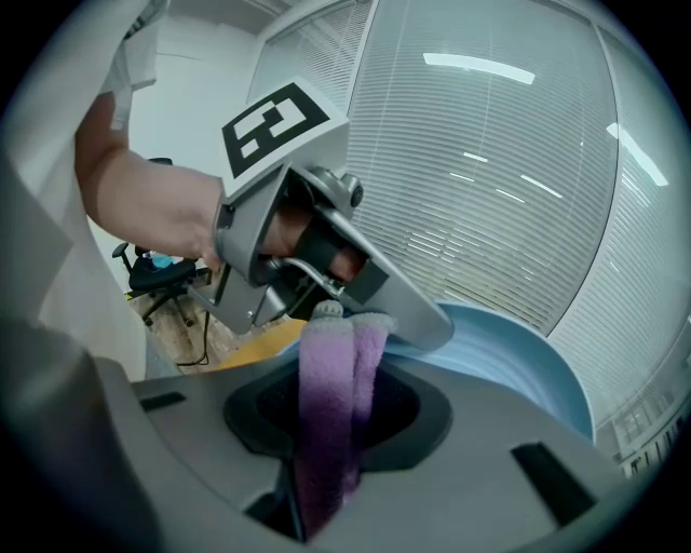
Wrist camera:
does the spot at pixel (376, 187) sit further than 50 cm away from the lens Yes
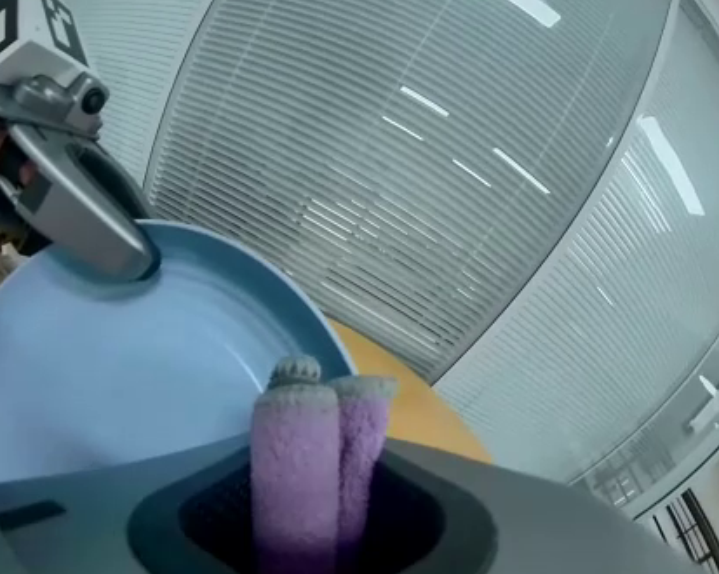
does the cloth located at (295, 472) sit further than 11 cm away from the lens No
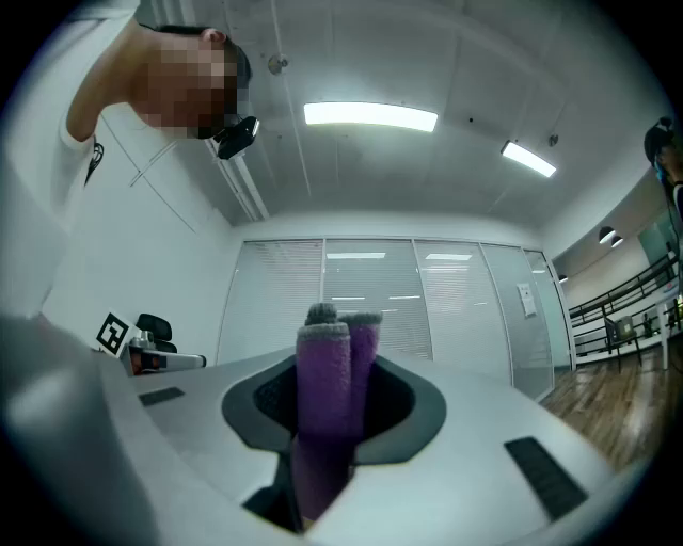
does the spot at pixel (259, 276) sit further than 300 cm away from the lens No
